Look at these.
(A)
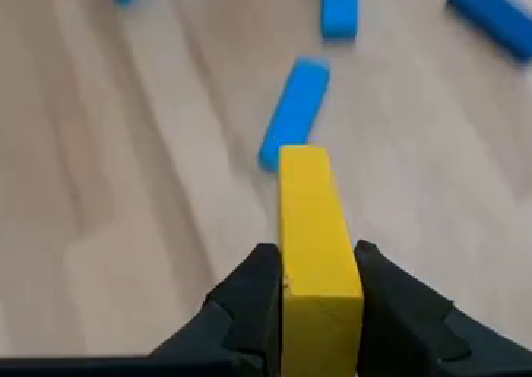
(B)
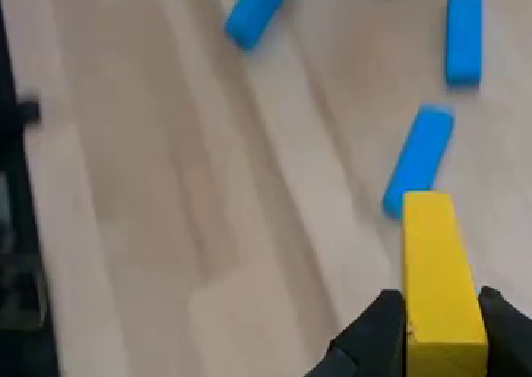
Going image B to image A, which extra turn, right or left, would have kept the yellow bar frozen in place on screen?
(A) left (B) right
(A)
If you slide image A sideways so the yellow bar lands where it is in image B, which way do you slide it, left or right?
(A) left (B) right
(B)
